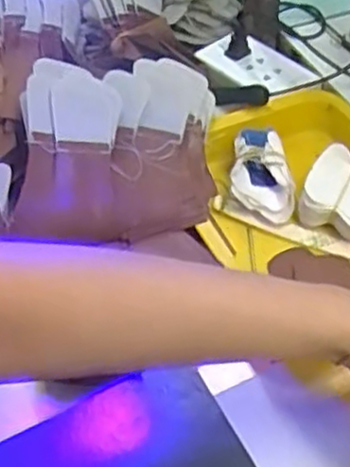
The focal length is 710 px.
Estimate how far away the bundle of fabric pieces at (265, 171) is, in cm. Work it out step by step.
Endpoints: (271, 128), (271, 223)
Real size ~ 8.5 cm
Size in pixels = 223 - 128 = 95 px
Depth = focal length * real size / size in pixels = 710 * 8.5 / 95 = 63.5 cm
